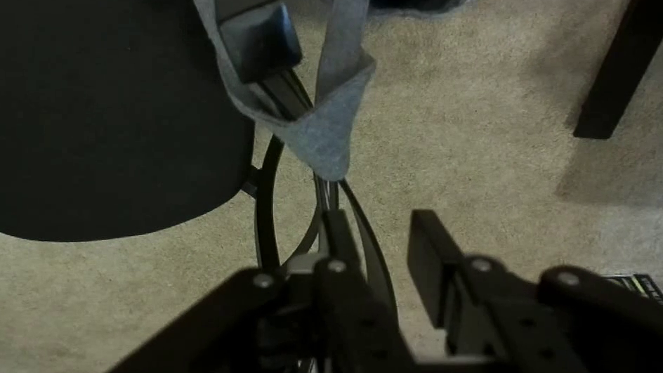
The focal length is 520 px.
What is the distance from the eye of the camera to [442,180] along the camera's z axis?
4.241 feet

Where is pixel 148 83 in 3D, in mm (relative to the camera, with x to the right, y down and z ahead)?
(-226, -127, 623)

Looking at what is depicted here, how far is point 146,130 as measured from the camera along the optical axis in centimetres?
66.1

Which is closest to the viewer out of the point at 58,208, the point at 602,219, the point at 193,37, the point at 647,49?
the point at 193,37

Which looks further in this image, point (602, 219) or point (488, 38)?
point (602, 219)

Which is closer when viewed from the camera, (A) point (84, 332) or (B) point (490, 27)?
(B) point (490, 27)

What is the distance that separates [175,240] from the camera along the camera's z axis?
4.558 feet

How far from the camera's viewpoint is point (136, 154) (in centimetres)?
68.0

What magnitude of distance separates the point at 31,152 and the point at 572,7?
100.8 centimetres

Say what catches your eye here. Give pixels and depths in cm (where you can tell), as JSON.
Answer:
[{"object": "post", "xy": [261, 43], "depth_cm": 17.7}, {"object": "strap", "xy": [322, 138]}]

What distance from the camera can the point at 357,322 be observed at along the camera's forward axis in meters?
0.10

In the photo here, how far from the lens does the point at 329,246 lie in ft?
0.48

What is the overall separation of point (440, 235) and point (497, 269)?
2.3 cm

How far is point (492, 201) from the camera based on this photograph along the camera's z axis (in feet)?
4.37

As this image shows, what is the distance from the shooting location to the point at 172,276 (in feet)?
4.81

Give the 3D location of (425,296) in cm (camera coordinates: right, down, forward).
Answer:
(2.7, 3.2, 15.2)

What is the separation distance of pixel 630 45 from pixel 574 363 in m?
1.15

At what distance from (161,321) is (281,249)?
49.8 centimetres
